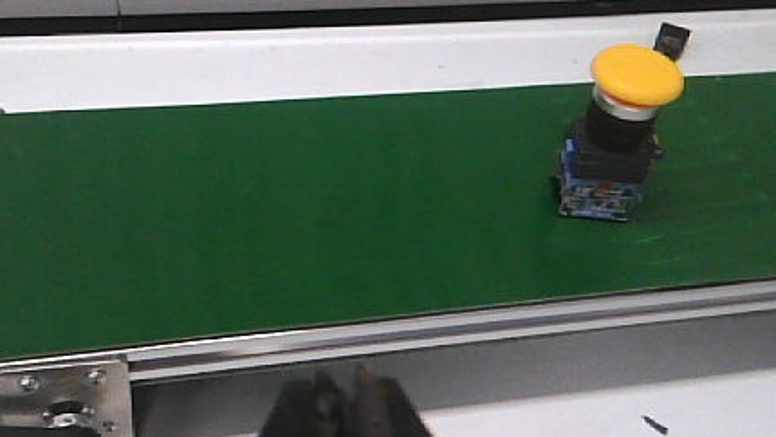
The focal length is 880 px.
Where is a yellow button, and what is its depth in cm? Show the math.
Location: (636, 74)
Endpoints: (592, 74), (683, 74)
Span in pixels = 683 - 592 = 91 px
True span ~ 3.7 cm
Distance = focal length * true span / span in pixels = 880 * 3.7 / 91 = 35.8 cm
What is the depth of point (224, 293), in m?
0.363
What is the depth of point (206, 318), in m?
0.352
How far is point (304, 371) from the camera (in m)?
0.425
